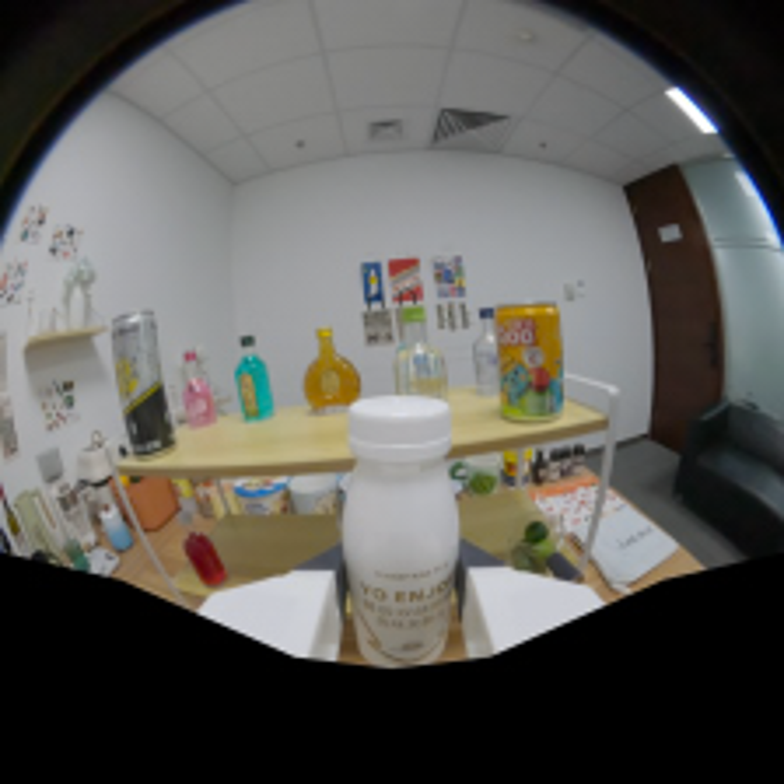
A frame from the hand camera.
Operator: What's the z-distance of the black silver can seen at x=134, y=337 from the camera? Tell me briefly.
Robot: 201 mm from the camera.
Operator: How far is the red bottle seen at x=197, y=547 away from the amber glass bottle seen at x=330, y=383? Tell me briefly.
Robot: Around 242 mm, point to point.
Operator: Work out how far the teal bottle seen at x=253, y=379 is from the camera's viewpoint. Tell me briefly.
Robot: That's 322 mm.
